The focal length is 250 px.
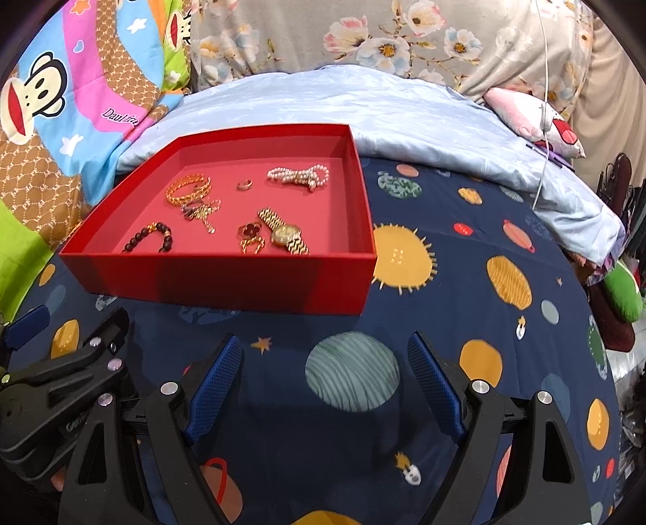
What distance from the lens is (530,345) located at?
0.429ft

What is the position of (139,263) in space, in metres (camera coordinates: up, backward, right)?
(0.005, -0.116, -0.107)

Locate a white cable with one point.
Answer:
(546, 68)

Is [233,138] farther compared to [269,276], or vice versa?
[233,138]

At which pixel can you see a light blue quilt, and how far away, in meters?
[363, 108], 0.415 meters

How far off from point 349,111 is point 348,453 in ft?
1.557

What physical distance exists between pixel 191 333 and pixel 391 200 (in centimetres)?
21.4

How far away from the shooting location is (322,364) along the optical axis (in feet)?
0.417

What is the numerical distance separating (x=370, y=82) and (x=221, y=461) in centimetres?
103.2

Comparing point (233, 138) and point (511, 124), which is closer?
point (233, 138)

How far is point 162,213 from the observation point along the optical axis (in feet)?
0.735

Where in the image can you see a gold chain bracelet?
[189, 189]

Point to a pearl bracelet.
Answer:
[298,176]

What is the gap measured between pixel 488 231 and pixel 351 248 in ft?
0.514

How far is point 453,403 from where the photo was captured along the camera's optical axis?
64 mm

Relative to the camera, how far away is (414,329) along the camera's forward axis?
0.143 meters

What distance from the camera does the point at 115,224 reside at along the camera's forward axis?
0.184 metres

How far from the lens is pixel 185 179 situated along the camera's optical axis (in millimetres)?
262

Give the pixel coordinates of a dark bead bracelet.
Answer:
(147,238)

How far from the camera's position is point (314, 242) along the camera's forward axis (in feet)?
0.633

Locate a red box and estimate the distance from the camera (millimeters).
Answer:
[226, 278], 124 millimeters

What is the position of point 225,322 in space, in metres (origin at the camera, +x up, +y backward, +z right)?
(-0.031, -0.140, -0.059)

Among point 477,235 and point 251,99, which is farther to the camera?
point 251,99
